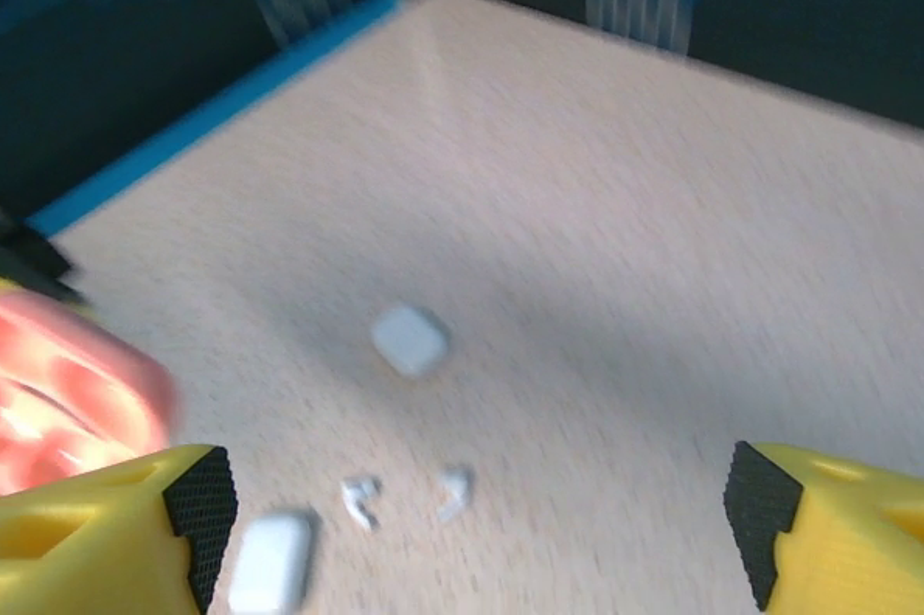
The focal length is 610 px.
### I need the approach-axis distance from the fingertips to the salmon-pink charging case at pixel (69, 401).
approximately 3.7 cm

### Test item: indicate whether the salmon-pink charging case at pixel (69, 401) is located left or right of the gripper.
left

